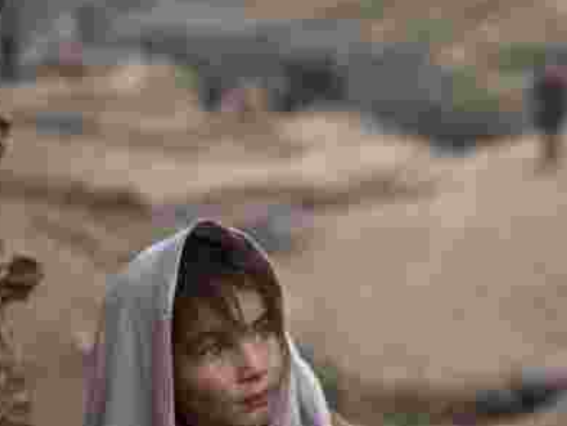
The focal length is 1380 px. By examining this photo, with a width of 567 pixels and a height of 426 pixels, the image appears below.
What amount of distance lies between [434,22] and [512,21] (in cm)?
218

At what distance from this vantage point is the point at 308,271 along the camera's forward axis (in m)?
12.2

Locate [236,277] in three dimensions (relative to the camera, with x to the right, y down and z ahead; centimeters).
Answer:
(-7, 10, 216)

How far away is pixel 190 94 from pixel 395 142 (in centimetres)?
596

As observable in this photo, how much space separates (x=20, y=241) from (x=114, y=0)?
94.7 feet

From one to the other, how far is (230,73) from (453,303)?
1587cm

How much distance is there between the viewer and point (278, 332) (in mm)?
2200

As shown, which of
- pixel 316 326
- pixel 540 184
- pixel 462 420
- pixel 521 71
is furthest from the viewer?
pixel 521 71

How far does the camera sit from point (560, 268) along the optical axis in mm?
11600

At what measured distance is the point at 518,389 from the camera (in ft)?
26.4

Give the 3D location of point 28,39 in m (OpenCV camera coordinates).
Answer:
(-5.92, -4.03, 33.03)

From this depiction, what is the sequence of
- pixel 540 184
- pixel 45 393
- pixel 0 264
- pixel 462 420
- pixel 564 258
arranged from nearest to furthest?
pixel 0 264 → pixel 45 393 → pixel 462 420 → pixel 564 258 → pixel 540 184

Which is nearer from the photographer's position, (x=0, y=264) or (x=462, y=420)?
(x=0, y=264)

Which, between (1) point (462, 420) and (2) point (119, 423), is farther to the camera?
(1) point (462, 420)

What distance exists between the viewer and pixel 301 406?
2.23 metres

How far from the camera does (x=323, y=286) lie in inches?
450

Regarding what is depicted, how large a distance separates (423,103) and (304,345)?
1336 centimetres

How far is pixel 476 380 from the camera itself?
824 centimetres

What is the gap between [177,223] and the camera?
558 inches

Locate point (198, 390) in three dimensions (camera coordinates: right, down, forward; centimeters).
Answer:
(-13, 28, 218)

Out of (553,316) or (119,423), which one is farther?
(553,316)

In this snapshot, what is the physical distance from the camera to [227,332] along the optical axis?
2.16 meters

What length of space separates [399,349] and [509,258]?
353 centimetres
